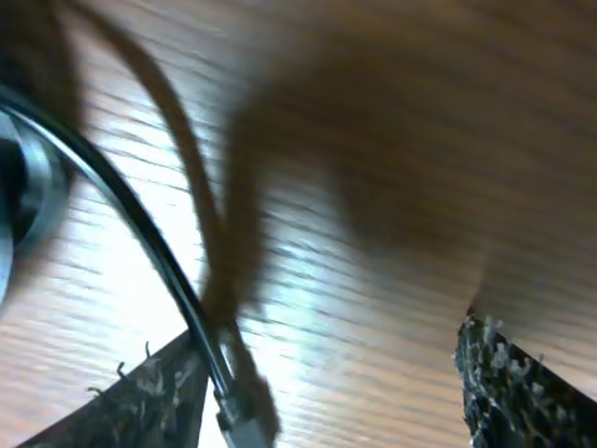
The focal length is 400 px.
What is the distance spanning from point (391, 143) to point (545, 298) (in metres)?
0.05

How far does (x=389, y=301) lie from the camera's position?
9.2 centimetres

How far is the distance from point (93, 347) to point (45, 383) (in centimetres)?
2.0

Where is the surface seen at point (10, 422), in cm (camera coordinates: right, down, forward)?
(-8.0, 5.5, 11.7)

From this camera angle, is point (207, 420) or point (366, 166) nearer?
point (366, 166)

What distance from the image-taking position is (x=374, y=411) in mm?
107

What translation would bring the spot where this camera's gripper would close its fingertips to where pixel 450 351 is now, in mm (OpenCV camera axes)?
(32, -3, 2)

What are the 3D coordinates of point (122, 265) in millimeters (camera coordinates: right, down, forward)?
(-39, 9, 92)

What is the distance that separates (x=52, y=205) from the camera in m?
0.09

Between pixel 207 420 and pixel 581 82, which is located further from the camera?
pixel 207 420

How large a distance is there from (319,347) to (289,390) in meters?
0.02

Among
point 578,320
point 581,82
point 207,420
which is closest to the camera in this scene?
point 581,82

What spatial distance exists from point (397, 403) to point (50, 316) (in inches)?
3.52

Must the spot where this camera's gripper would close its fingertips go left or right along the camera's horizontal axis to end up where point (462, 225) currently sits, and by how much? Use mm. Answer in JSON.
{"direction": "right", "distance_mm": 28}

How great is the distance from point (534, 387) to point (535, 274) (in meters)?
0.03

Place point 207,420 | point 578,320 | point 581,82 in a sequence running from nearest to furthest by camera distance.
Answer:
point 581,82, point 578,320, point 207,420

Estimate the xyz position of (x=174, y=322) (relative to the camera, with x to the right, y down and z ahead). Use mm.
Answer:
(-29, 24, 98)

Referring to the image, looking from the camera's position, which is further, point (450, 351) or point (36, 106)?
point (450, 351)

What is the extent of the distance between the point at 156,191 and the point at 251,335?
0.04 metres

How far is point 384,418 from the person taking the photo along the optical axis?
0.354 ft

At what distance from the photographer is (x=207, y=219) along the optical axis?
0.09 metres

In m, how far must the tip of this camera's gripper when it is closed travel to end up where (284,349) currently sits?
0.01

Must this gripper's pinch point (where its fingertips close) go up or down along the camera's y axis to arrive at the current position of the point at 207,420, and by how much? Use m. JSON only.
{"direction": "down", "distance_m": 0.019}

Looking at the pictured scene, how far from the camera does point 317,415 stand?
10.9 centimetres

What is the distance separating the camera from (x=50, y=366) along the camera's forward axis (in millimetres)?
107

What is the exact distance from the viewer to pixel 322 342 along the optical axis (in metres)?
0.10

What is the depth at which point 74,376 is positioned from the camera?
0.354 feet
